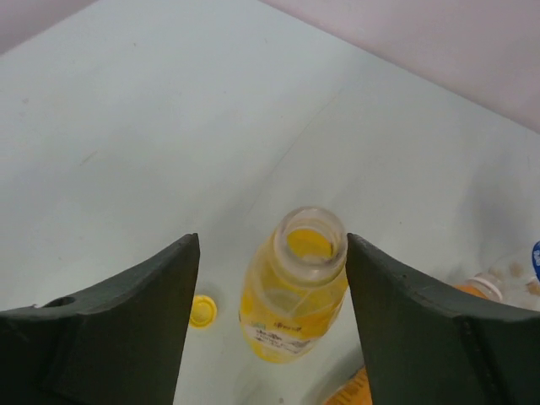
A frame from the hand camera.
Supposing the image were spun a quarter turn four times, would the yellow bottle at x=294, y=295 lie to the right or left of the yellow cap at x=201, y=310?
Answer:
right
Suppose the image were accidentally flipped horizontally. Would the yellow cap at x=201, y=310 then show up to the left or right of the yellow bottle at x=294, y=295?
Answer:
right
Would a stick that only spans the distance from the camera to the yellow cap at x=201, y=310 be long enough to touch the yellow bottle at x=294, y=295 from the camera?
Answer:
yes
